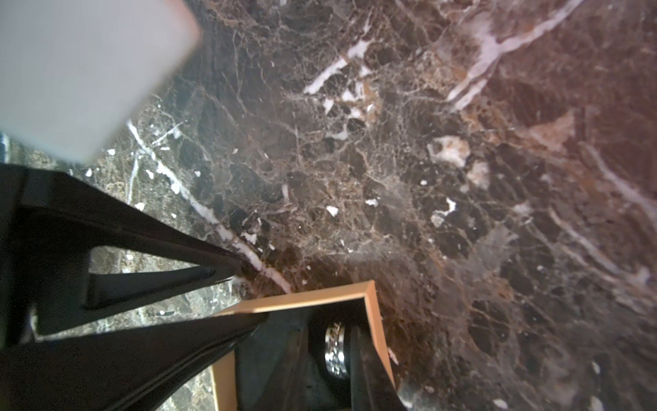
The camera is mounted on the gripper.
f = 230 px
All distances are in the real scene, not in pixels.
how far the spot at pixel column 567, row 253 from the spot at pixel column 306, row 204 0.11 metres.
What distance is the spot at pixel column 306, row 204 from the camera at? 0.12 metres.
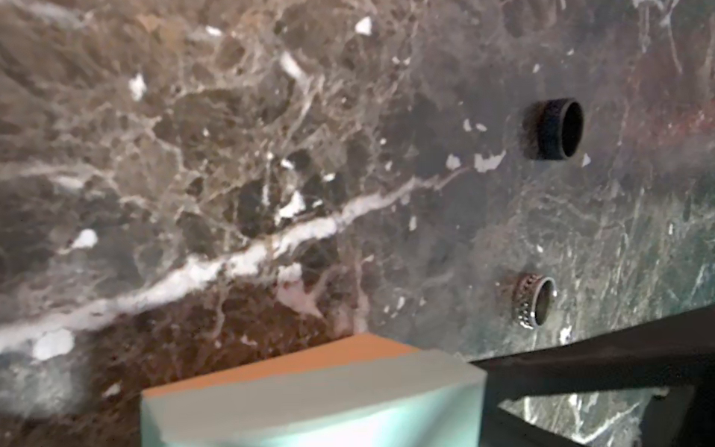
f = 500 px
how far the spot at pixel column 229, row 101 from the spot at pixel column 201, row 316 0.05 metres.
What distance is the spot at pixel column 69, row 136 from the camera at? 0.09 metres.
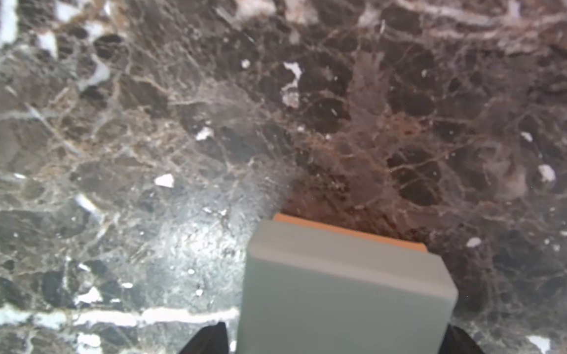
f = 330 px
how far the lift-off lid box located at column 342, row 306 from the spot at pixel column 496, row 297 0.06 metres.
What distance is the spot at pixel column 559, row 230 from the camera at? 0.09 metres.
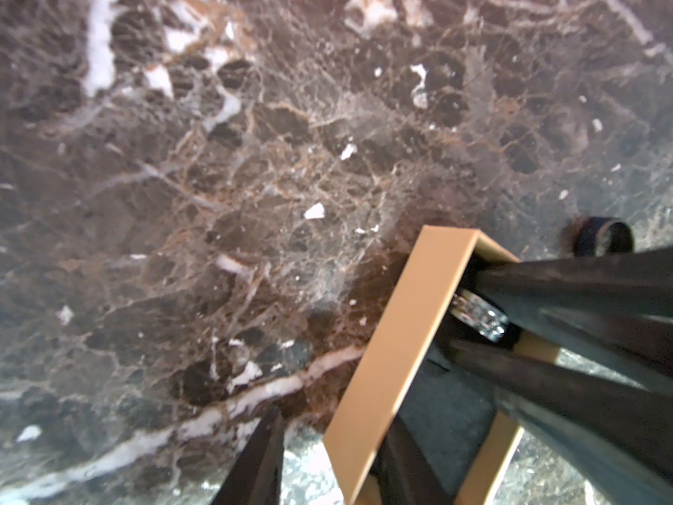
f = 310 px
how far the spot at pixel column 623, row 271 from the spot at pixel column 156, row 127 0.12 metres.
What distance is the box located at column 409, row 333 from the camera at? 0.09 metres.
